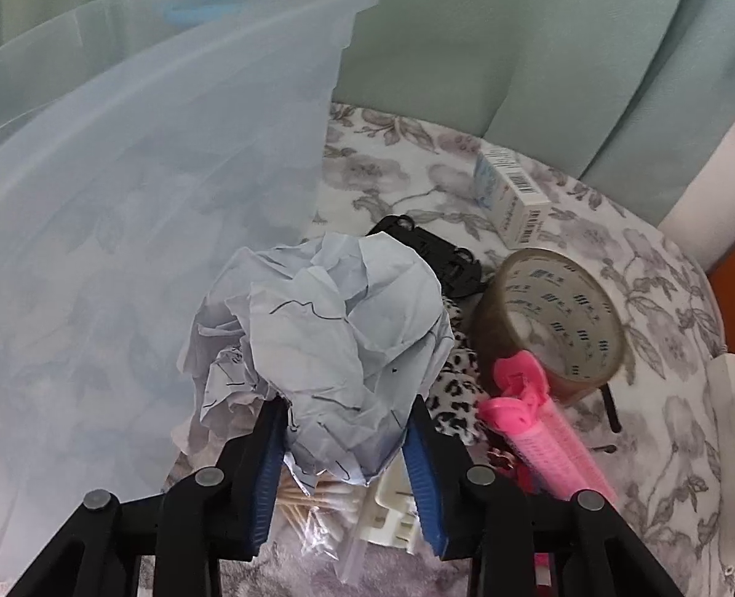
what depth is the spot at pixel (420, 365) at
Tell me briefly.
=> The estimated depth of the spot at pixel (420, 365) from the camera is 4.6 in.
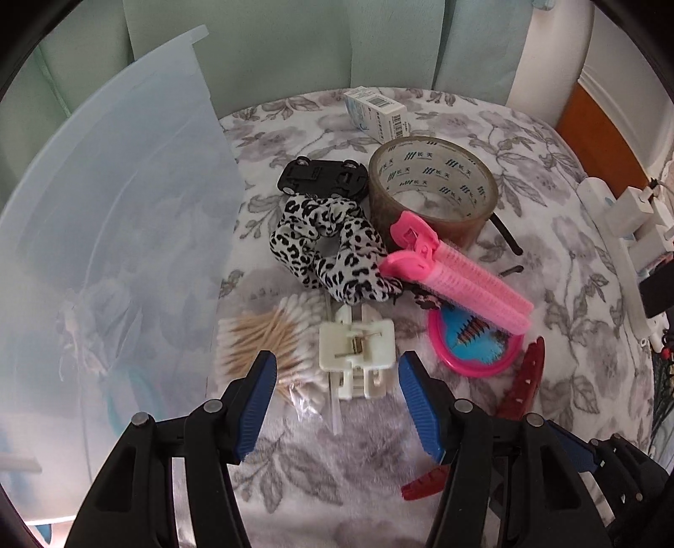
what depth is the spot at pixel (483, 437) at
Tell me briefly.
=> The estimated depth of the spot at pixel (483, 437) from the camera is 2.3 in.
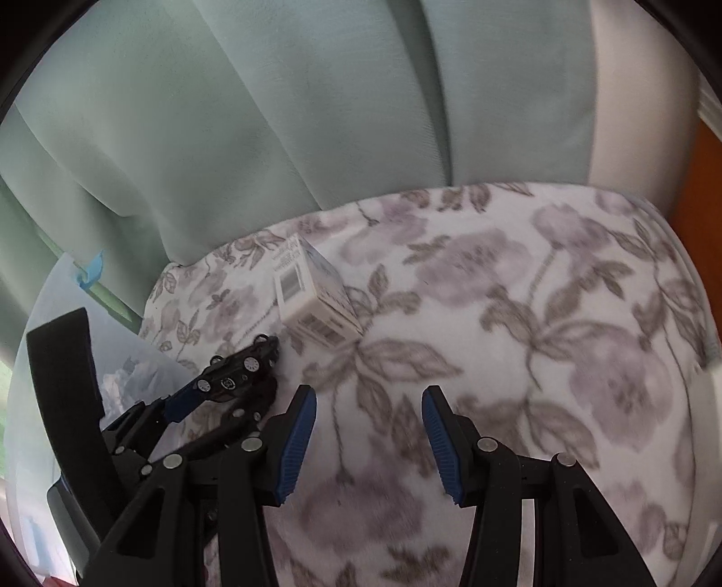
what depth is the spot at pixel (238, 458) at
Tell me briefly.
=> The estimated depth of the spot at pixel (238, 458) from the camera is 2.6 in.
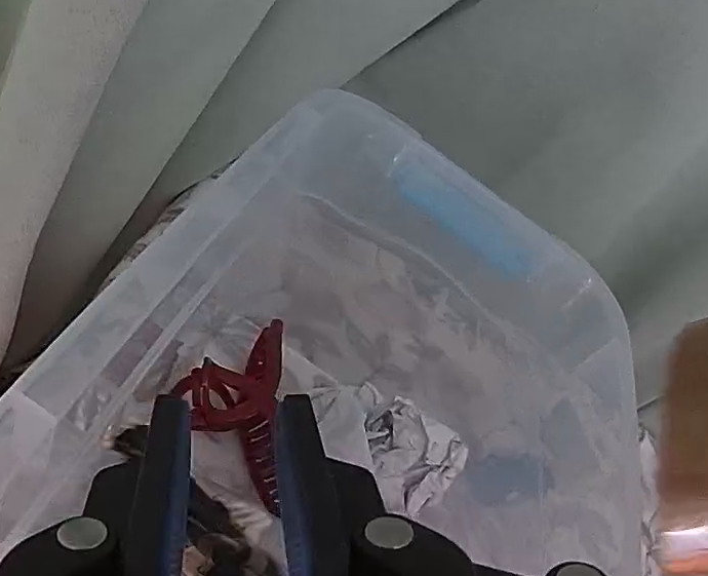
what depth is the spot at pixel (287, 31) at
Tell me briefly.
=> The estimated depth of the spot at pixel (287, 31) from the camera is 14.2 in.
